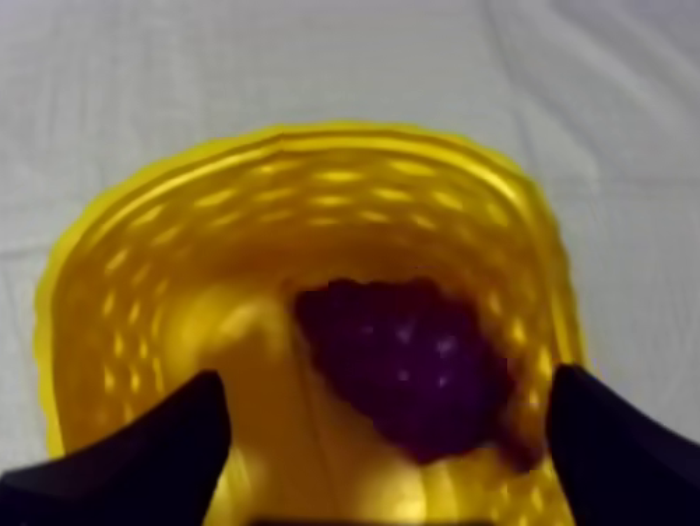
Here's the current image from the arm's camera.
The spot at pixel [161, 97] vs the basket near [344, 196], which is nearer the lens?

It looks like the basket near [344, 196] is nearer.

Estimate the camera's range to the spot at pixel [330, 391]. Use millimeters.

Approximately 256 mm.

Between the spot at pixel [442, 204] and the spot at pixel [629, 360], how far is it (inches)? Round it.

They're about 6 in apart.

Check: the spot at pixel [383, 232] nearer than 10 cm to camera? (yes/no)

No.

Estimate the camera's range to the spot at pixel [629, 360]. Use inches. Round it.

Around 11 in.

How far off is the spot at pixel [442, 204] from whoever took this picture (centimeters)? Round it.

22 cm.

